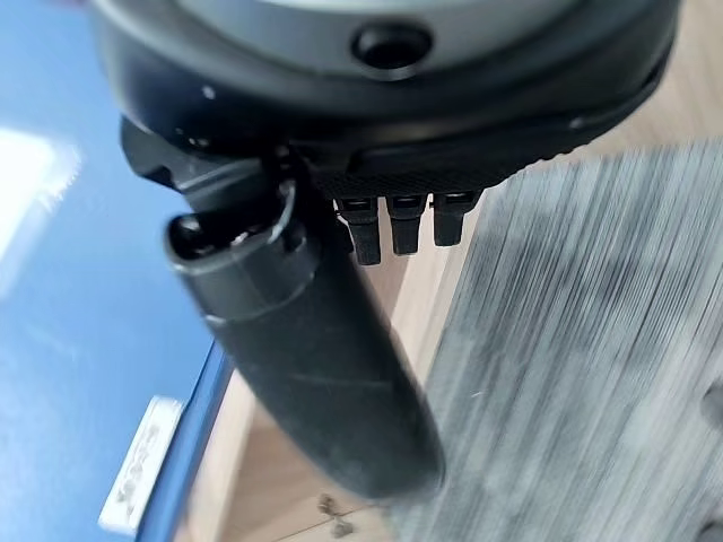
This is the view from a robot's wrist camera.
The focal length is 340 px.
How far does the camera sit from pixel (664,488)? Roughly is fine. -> 0.45m
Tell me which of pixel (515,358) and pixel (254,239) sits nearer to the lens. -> Pixel (254,239)
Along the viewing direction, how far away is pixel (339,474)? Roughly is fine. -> 0.09m
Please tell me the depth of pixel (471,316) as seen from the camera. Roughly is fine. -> 0.71m
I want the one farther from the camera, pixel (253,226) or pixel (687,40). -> Pixel (687,40)
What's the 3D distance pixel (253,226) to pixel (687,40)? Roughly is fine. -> 0.38m
